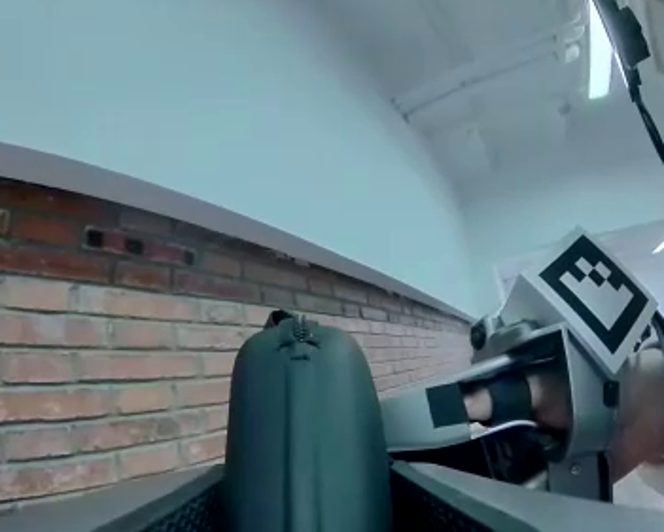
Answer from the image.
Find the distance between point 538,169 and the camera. 2.740m
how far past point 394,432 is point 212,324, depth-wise 0.461m
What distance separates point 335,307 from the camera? 0.961m
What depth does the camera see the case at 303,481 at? 0.071m
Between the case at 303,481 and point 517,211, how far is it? 3.501m
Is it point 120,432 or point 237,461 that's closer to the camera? point 237,461
